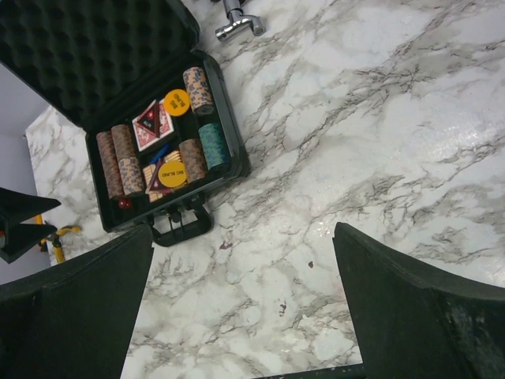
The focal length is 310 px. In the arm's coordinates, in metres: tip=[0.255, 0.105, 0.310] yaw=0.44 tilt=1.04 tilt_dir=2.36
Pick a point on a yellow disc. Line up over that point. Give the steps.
Yellow disc: at (170, 174)
Spot straight below the gripper: (366, 219)
Offset right in the image ≈ -0.298 m
Offset up in the image ≈ 0.077 m
Image right, in the arm's axes = (cos(yaw), sin(yaw)) = (cos(0.44), sin(0.44)) = (0.905, 0.426)
Image up, in the arm's axes = (-sin(yaw), cos(yaw)) = (-0.426, 0.905)
Move = offset right × image right + offset up × image up = -0.298 × (0.905, 0.426) + 0.077 × (-0.426, 0.905) = (-0.302, -0.057) m
Target = tip + move = (0.255, 0.105) + (-0.302, -0.057) = (-0.047, 0.048) m
Distance to move = √((-0.302)² + (-0.057)²) = 0.307 m
Already lined up (within 0.02 m)? 0.307 ≥ 0.02, so no
